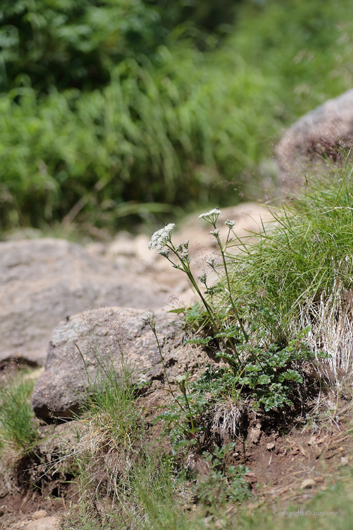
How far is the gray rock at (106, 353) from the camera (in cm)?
234.3
